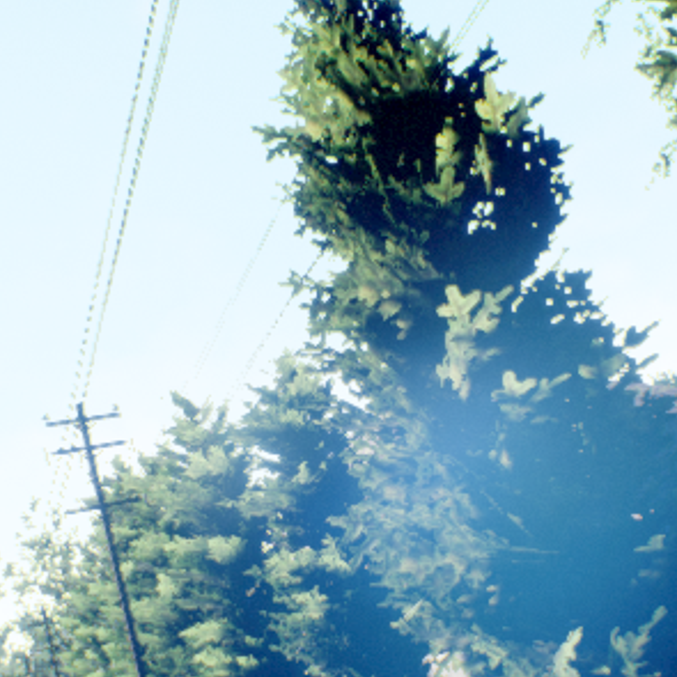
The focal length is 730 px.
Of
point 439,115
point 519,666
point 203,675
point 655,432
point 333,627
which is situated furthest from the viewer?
point 203,675

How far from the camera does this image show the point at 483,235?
27.8 ft

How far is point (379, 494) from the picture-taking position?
8.93 meters

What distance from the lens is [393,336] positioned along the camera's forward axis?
858 cm

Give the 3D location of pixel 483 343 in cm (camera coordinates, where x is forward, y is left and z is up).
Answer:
(848, -165, -10)

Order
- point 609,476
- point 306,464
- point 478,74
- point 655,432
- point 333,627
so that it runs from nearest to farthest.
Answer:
1. point 655,432
2. point 609,476
3. point 478,74
4. point 333,627
5. point 306,464

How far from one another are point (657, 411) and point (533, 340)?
5.54ft

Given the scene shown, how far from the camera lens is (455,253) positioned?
8.96 meters

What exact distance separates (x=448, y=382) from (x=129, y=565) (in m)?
20.9

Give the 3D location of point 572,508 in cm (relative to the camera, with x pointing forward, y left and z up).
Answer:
(736, -240, -176)

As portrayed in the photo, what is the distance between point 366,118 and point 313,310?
97.8 inches

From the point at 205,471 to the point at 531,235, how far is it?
11.5m

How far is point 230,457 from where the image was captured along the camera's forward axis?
58.8ft

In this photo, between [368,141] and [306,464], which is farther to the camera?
[306,464]

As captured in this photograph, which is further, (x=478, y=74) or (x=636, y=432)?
(x=478, y=74)

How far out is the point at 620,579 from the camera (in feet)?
22.6

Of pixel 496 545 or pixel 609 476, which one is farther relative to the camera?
pixel 609 476

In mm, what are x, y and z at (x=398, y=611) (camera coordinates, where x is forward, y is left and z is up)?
(11896, -1021, -4648)

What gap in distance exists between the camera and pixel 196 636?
1653cm

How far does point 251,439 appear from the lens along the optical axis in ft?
44.2

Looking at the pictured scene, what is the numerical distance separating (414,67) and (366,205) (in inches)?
73.2

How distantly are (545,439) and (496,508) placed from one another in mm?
1421

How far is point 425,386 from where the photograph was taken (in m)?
10.1
